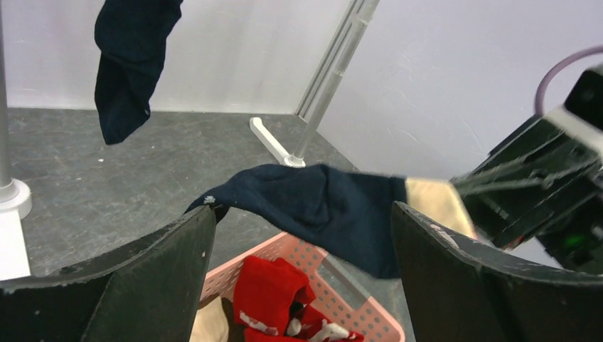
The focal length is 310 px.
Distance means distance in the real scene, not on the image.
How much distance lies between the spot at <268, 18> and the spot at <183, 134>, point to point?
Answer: 35.8 centimeters
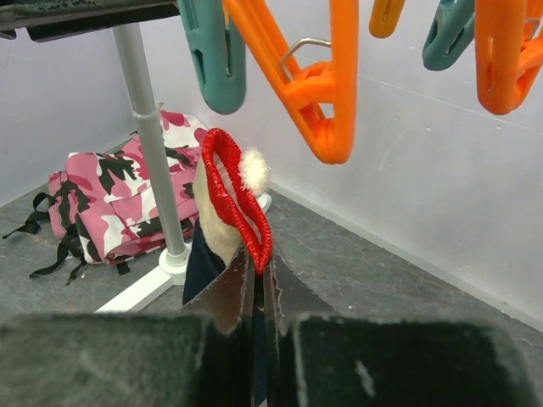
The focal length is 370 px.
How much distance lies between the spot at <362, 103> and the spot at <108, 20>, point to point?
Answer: 39.7 centimeters
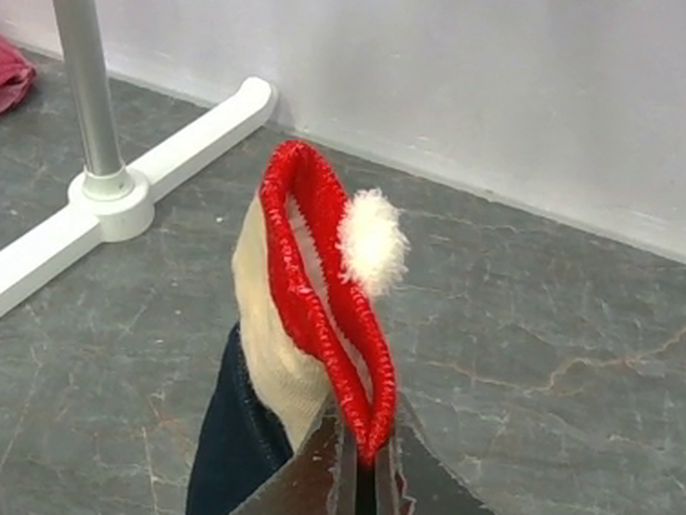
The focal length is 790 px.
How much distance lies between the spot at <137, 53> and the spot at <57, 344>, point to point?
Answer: 33.9 centimeters
